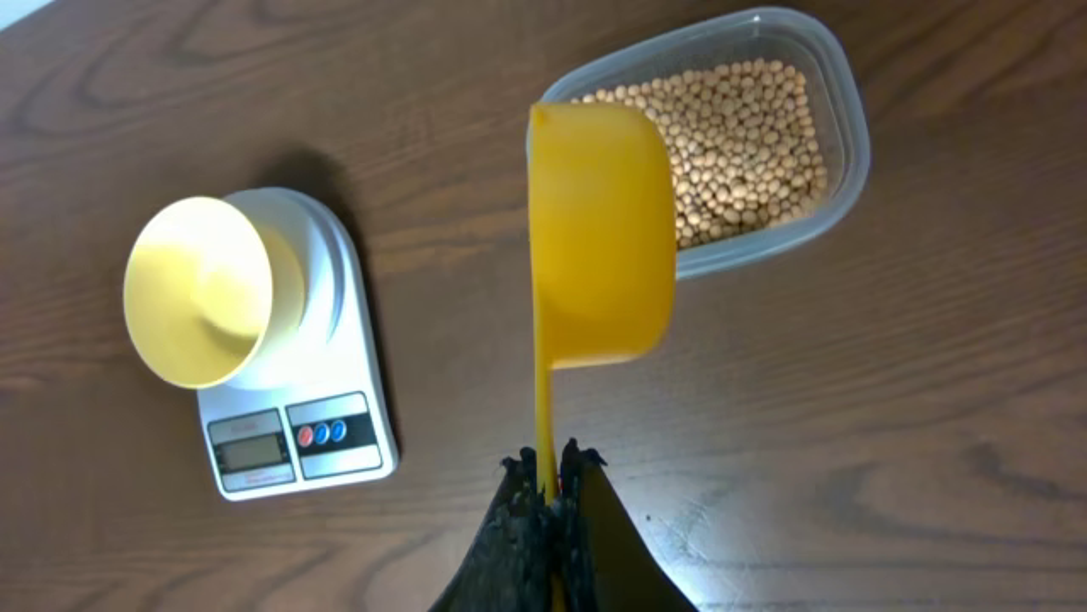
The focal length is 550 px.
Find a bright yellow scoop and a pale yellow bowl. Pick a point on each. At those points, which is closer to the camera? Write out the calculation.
Bright yellow scoop: at (602, 213), depth ≈ 9.5 cm
Pale yellow bowl: at (213, 272), depth ≈ 38.9 cm
Compare the depths: 9.5 < 38.9
Closer to the camera: bright yellow scoop
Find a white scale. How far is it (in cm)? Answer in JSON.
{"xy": [292, 417], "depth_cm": 39.1}
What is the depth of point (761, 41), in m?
0.275
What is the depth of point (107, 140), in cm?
48.2
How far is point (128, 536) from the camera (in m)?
0.458
